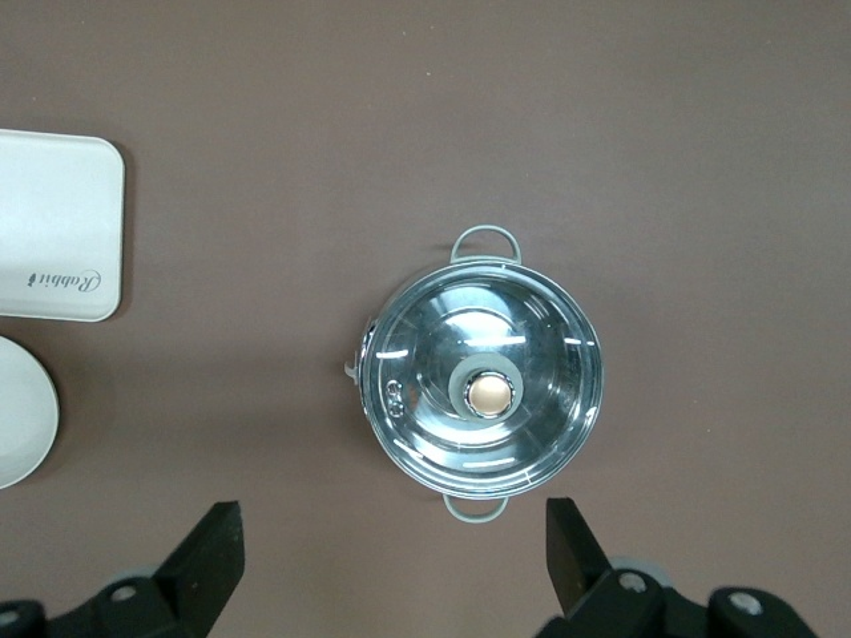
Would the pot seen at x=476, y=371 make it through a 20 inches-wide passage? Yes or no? Yes
